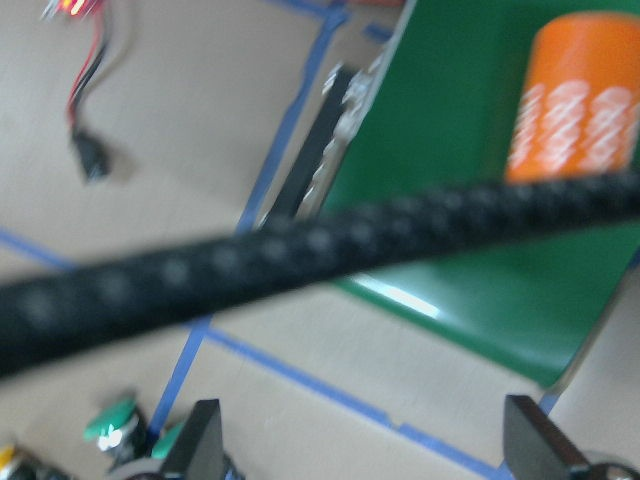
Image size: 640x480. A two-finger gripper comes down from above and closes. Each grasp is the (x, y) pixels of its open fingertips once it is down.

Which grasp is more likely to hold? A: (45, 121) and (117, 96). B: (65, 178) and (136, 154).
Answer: B

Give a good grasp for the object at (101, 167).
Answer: [[75, 169], [110, 135]]

